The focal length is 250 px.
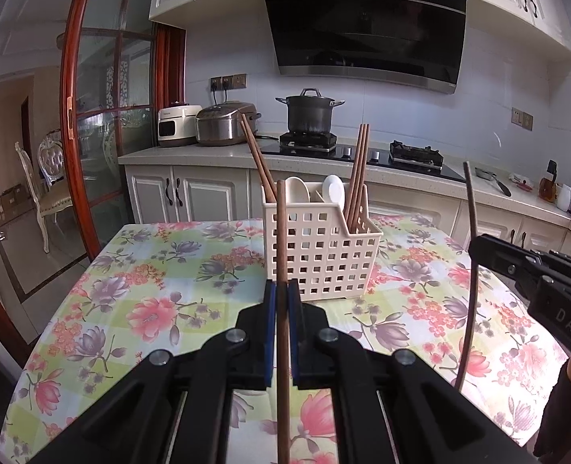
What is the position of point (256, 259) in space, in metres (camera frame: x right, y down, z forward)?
(-0.051, 0.048, 0.436)

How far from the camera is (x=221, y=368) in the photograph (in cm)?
6.2

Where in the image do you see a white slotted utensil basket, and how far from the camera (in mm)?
[322,252], 297 mm

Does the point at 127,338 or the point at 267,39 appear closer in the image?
the point at 127,338

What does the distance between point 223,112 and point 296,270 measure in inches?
38.89

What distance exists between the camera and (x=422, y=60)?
2.643ft

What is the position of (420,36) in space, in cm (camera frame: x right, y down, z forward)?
(60.3, -85.4, 70.9)

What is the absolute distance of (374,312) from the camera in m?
0.32

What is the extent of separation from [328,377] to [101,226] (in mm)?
1575

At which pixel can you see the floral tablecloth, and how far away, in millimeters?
(155, 284), 354 millimeters

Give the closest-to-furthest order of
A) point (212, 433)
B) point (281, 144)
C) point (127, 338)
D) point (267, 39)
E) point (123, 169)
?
1. point (212, 433)
2. point (127, 338)
3. point (281, 144)
4. point (267, 39)
5. point (123, 169)

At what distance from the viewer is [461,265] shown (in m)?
0.42

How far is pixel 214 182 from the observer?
944 mm

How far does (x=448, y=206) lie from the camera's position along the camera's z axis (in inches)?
26.97

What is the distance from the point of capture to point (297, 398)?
208 millimetres

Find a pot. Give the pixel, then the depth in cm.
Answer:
(309, 111), 91.1 cm

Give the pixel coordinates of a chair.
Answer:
[47, 188]

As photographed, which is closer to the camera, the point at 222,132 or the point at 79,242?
the point at 222,132

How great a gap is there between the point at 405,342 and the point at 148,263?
1.422 ft

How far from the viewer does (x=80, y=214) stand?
0.98 m

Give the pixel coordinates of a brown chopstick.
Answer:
(281, 236)

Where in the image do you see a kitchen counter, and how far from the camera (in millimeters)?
[187,155], 911 millimeters

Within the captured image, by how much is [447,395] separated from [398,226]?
58.1 cm
